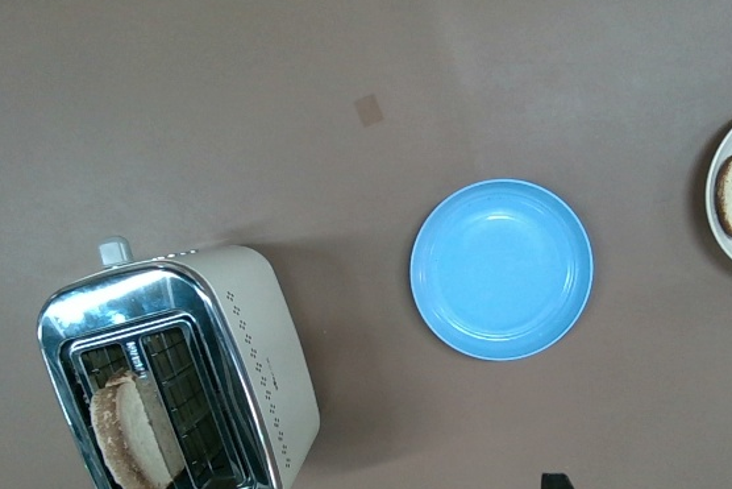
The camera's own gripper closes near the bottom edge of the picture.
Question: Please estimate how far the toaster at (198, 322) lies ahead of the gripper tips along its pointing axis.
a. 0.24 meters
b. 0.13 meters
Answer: a

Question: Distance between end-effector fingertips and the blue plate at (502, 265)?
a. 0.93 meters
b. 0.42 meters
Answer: b

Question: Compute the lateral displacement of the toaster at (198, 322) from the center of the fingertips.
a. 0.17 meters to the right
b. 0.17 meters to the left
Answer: b

